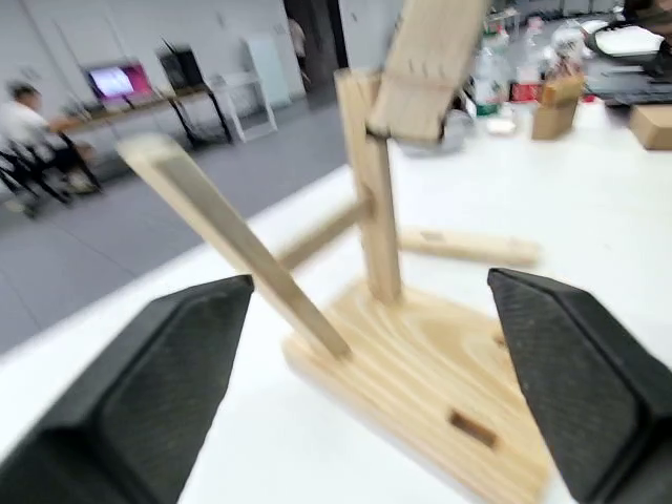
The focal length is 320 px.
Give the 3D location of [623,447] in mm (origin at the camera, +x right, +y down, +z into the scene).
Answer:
(44, 29, 51)

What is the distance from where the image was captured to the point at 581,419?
61 mm

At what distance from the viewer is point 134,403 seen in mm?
54

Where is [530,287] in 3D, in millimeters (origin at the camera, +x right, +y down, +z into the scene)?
(43, 5, 77)

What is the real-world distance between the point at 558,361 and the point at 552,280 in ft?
0.07

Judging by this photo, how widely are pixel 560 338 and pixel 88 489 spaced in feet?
0.29

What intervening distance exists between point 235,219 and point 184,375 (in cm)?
11.3

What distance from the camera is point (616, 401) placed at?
0.173 ft

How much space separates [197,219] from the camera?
0.512 feet

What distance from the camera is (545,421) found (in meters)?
0.07

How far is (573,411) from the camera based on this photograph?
0.06 meters

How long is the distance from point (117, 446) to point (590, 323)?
8.5cm

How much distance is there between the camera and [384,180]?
231 mm

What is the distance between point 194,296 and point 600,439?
85 millimetres

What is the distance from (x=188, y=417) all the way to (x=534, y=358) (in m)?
0.08

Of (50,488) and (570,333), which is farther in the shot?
(570,333)

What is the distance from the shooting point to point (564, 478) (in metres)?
0.07

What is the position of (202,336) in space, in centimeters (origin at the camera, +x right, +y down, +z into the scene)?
(-3.4, 1.6, 7.2)

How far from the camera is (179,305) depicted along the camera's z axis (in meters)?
0.07
